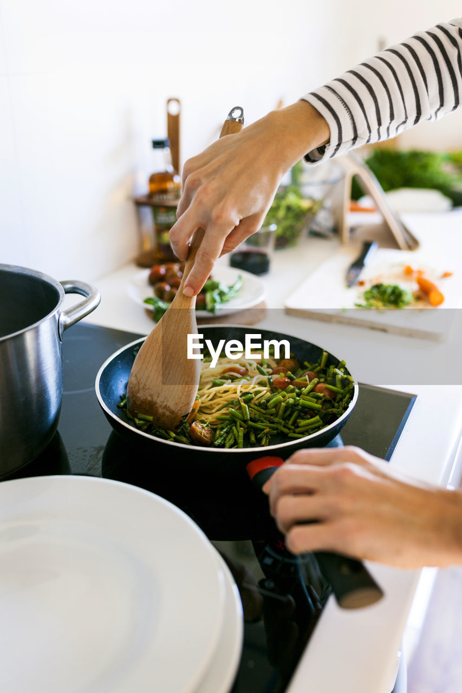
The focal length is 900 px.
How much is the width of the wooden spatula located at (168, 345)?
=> Looks like 6.0 cm.
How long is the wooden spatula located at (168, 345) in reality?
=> I'd say 34.1 cm.
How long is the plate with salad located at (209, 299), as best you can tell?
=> It's about 19.9 cm long.
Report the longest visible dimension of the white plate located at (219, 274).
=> 20.2 cm.
